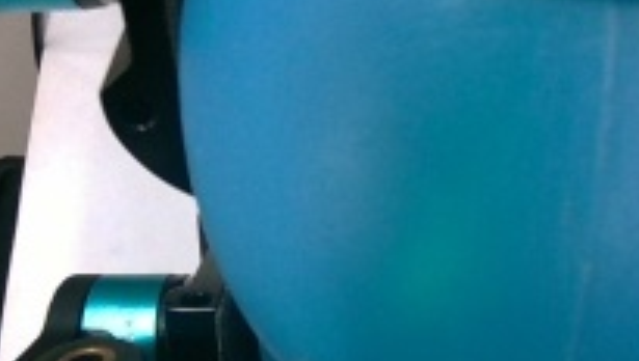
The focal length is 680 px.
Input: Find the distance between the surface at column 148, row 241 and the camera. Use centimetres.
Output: 26.2 cm
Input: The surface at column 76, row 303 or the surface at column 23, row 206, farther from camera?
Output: the surface at column 23, row 206
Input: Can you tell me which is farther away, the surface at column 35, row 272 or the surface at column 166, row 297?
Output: the surface at column 35, row 272
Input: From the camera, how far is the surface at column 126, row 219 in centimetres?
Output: 26.7 cm
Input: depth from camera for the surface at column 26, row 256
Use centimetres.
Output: 26.2 cm
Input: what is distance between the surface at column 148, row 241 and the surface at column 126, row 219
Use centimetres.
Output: 1.4 cm
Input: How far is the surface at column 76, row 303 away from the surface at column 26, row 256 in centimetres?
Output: 19.6 cm
